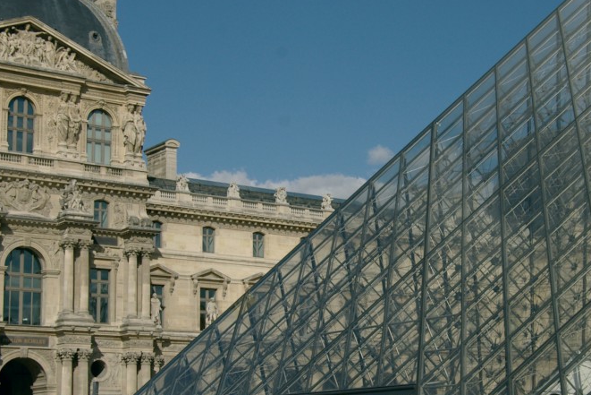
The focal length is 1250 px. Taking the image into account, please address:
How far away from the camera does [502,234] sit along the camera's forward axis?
873 inches

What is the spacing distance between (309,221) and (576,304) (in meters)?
42.3

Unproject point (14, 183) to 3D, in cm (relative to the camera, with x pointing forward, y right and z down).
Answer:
(4929, -1104, -56)

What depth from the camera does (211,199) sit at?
5831 centimetres

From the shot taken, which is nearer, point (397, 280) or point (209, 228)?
point (397, 280)

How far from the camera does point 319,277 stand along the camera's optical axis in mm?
27270

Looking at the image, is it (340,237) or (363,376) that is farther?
(340,237)

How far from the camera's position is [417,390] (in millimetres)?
21080

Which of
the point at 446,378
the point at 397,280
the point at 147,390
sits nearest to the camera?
the point at 446,378

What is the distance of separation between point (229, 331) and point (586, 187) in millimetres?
10675

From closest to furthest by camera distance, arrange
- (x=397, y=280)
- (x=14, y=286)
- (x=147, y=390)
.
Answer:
(x=397, y=280) < (x=147, y=390) < (x=14, y=286)

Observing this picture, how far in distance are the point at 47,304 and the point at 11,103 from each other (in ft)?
27.2

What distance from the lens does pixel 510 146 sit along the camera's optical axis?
24.2 meters

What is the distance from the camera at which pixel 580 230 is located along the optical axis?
20.1 m

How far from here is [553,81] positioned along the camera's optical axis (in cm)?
2501

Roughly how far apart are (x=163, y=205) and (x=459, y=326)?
35.9m

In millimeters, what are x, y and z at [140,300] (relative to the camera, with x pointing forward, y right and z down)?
(51930, -6442, 4288)

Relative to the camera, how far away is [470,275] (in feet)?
72.8

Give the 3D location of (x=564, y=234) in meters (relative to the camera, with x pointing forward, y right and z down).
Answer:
(20.40, 4.43, 0.60)

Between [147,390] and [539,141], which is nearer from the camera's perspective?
[539,141]

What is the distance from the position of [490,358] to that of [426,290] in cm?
330

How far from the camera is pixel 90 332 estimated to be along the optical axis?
162 feet

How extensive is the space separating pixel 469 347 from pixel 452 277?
7.24 feet
